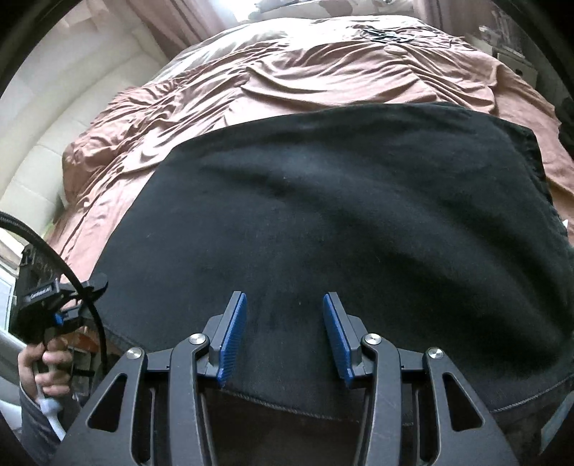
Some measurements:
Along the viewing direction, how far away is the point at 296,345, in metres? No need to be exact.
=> Approximately 0.11m
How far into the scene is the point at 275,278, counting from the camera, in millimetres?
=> Approximately 139mm
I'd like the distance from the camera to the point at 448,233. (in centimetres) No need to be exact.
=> Approximately 12cm
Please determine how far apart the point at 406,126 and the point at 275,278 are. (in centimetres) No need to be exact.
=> Approximately 17cm
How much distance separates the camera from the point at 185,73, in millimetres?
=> Approximately 598mm
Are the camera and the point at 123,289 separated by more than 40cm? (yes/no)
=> No
